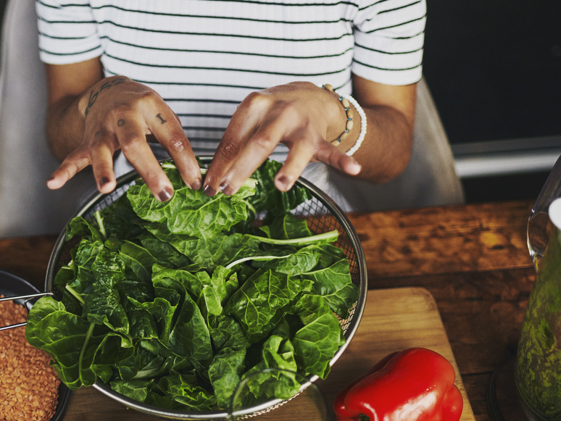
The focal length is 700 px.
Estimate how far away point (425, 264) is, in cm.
62.6
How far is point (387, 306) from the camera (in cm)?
59.4
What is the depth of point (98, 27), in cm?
67.7
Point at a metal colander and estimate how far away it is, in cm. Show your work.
Position in the image: (317, 223)
Endpoints: (47, 290), (365, 263)
Apparent span = √((365 − 47)² + (290 − 263)²) = 319 px
Real span ≈ 25.7 cm
Depth = focal length × real span ÷ apparent span = 700 × 25.7 ÷ 319 = 56.4 cm
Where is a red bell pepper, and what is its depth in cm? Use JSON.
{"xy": [401, 411], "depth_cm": 50.0}
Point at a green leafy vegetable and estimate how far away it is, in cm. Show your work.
Position in the image: (196, 296)
Endpoints: (29, 317), (350, 274)
Apparent span = √((350 − 29)² + (317 − 274)²) = 324 px
Real span ≈ 23.9 cm
Depth = focal length × real span ÷ apparent span = 700 × 23.9 ÷ 324 = 51.6 cm
